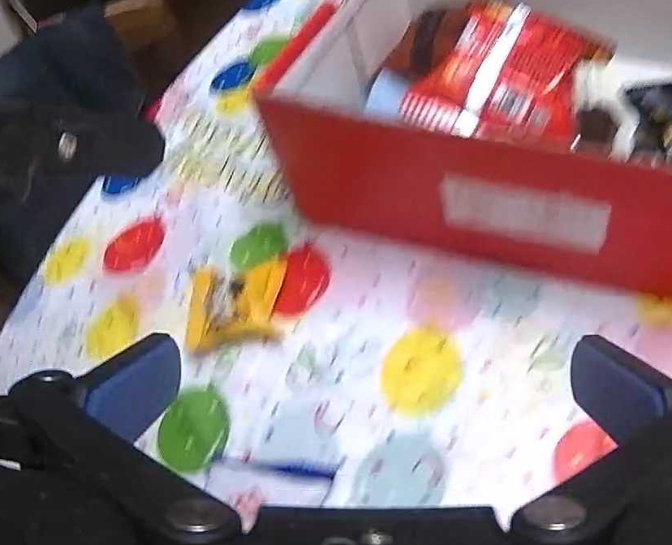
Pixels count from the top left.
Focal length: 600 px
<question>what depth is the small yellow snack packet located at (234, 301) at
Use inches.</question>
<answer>around 13.1 inches</answer>
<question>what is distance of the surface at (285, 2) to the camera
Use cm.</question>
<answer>around 54.5 centimetres</answer>
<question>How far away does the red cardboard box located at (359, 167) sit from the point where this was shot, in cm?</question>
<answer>around 30.0 centimetres</answer>
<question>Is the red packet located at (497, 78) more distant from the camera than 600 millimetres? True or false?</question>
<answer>false</answer>
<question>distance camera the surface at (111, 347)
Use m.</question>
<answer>around 0.360 metres</answer>
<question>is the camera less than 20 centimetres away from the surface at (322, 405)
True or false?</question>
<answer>false</answer>
